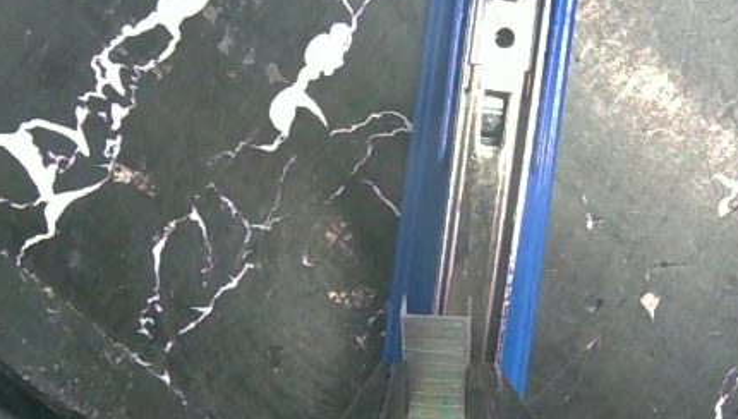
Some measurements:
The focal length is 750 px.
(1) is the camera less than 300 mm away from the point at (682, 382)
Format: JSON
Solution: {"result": true}
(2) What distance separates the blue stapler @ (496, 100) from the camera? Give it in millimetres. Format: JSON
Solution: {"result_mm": 147}
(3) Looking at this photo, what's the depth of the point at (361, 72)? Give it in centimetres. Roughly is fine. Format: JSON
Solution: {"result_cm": 18}
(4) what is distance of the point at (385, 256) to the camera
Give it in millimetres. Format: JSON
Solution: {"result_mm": 182}
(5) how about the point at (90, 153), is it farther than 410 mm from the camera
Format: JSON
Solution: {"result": false}
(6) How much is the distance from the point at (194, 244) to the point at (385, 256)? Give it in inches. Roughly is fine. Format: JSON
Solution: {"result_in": 2}
